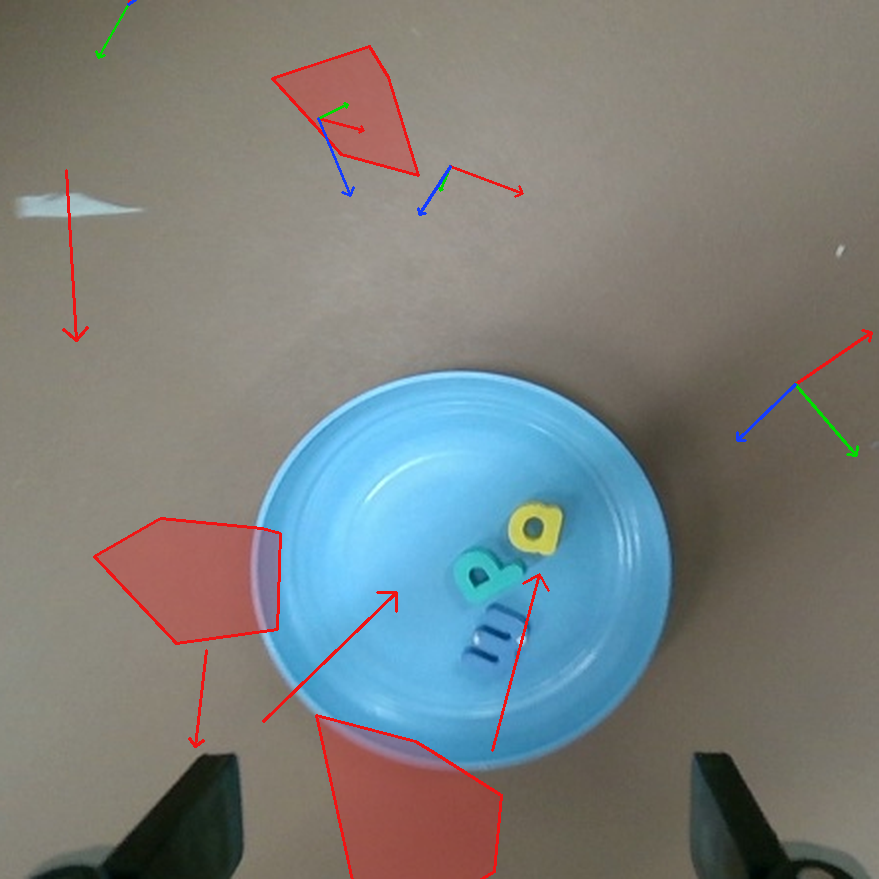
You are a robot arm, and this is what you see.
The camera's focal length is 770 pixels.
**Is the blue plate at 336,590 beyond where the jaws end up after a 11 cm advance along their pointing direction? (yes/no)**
Yes.

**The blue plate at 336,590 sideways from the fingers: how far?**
7.9 cm left.

